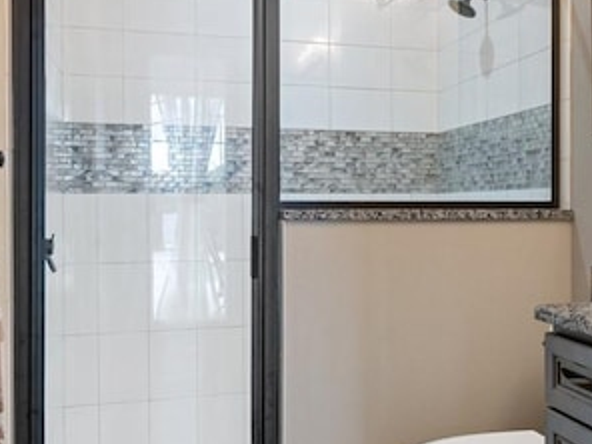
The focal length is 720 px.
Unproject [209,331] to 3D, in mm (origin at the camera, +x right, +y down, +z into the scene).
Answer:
(-281, 367, 2539)

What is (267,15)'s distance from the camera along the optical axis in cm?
237

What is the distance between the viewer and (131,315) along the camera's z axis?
8.44 feet

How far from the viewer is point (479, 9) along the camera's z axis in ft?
8.92

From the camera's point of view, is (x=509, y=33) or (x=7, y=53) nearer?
(x=7, y=53)

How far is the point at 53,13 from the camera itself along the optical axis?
7.60ft

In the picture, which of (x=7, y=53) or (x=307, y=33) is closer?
(x=7, y=53)

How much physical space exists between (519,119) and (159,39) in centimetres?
132

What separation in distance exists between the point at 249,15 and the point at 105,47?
0.48m

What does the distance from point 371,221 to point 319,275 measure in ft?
0.78

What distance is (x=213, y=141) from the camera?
244 cm

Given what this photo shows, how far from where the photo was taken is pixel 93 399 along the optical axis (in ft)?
8.41

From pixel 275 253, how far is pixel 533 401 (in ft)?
3.35

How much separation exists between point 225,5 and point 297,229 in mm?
787

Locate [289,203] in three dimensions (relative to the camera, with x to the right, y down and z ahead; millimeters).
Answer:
(-15, -63, 2395)

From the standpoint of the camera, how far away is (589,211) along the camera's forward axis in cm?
228

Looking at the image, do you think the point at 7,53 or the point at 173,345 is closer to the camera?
the point at 7,53

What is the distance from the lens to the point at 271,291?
2.34 m

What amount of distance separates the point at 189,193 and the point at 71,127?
40 centimetres

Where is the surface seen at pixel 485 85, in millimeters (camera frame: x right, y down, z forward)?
(750, -546, 2774)

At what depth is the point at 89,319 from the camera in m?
2.49
